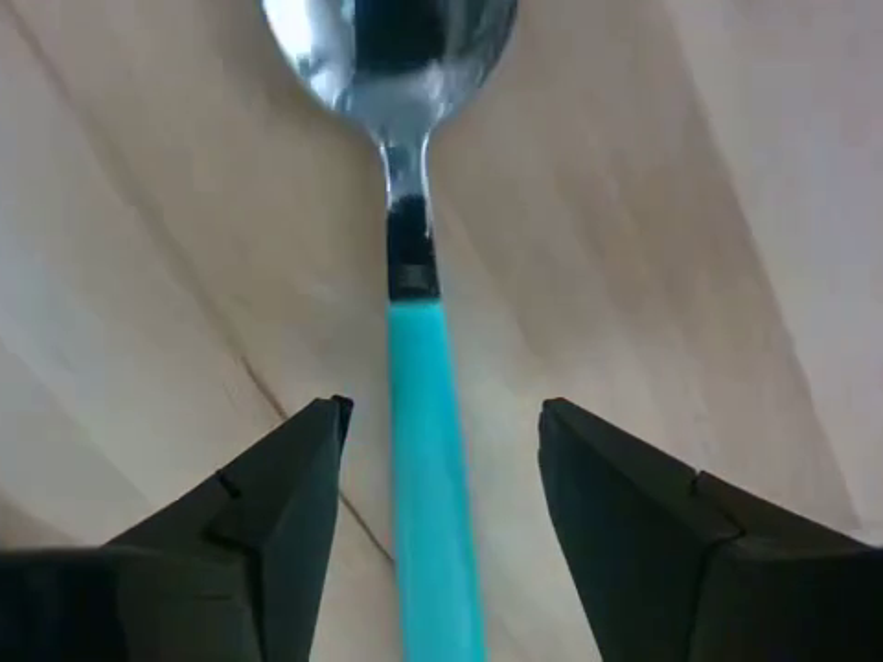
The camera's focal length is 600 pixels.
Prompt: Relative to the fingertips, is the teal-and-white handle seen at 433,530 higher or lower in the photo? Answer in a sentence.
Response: In the photo, the teal-and-white handle seen at 433,530 appears lower than the fingertips.

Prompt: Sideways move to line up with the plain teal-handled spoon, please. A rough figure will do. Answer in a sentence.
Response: Compared with the fingertips, the plain teal-handled spoon sits off to the side by 1 cm left.

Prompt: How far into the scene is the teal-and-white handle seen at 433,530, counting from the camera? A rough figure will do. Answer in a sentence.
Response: The camera depth at the teal-and-white handle seen at 433,530 is 12 cm.

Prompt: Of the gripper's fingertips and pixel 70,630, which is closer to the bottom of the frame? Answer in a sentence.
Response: Pixel 70,630 is nearer the bottom of the frame than the gripper's fingertips.

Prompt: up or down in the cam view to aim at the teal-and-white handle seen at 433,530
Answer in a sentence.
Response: In the wrist camera image, pointing straight at the teal-and-white handle seen at 433,530 requires the gripper to move down.

